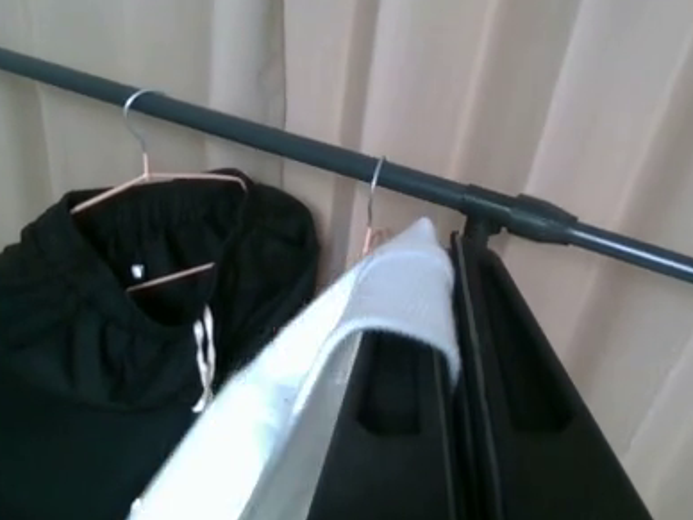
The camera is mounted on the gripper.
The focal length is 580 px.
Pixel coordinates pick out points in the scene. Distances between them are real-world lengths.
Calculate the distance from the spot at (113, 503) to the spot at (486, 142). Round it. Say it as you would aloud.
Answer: twenty-six inches
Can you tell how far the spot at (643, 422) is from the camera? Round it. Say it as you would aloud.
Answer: twenty-nine inches
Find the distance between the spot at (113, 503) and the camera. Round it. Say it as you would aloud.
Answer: thirty inches
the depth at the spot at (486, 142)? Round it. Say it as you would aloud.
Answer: twenty-nine inches
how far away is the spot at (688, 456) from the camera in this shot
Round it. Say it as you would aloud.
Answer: thirty inches
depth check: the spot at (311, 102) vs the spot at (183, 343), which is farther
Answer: the spot at (311, 102)
